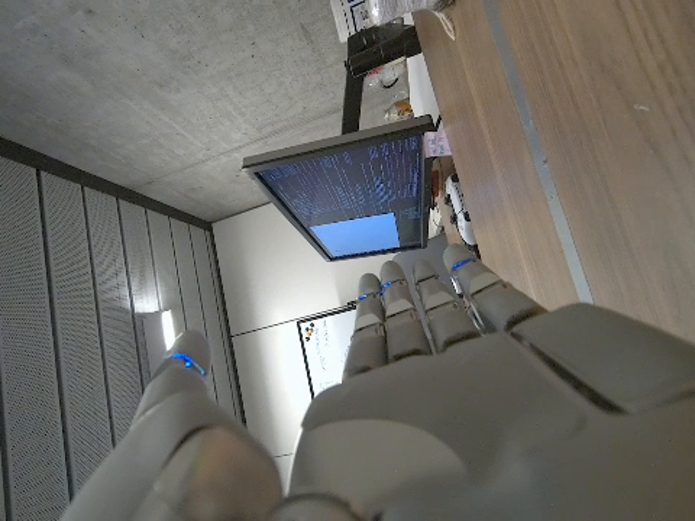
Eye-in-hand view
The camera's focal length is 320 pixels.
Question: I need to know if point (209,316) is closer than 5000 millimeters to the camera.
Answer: yes

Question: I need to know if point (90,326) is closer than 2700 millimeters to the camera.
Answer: yes

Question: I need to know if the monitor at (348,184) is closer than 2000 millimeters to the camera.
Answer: yes

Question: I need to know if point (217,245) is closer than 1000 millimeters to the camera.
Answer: no

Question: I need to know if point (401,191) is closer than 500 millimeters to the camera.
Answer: no

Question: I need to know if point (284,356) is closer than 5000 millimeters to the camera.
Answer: yes

